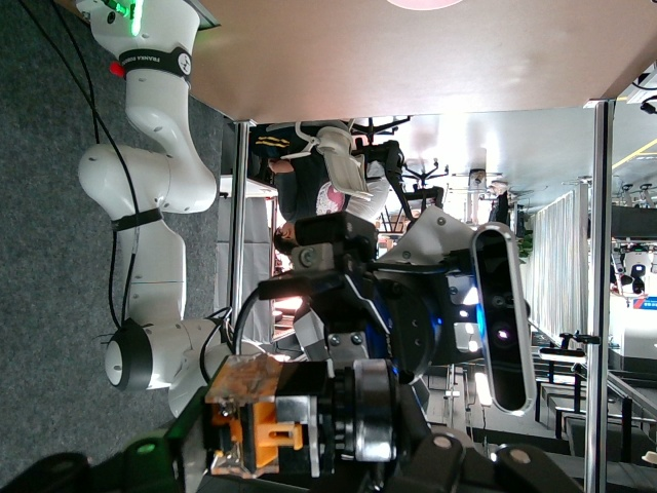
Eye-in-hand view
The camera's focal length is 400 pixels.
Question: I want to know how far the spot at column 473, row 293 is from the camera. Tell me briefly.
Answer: Maybe 27.2 cm.

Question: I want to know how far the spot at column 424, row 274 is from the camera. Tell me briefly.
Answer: Maybe 28.8 cm.

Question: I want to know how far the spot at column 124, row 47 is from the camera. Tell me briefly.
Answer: Maybe 72.5 cm.

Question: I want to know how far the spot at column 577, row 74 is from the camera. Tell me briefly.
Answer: Maybe 101.8 cm.

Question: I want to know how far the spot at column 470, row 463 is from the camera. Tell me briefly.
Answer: Maybe 10.7 cm.

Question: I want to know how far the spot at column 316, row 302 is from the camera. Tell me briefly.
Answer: Maybe 25.4 cm.

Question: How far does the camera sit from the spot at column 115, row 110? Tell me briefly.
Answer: 97.7 cm or so.

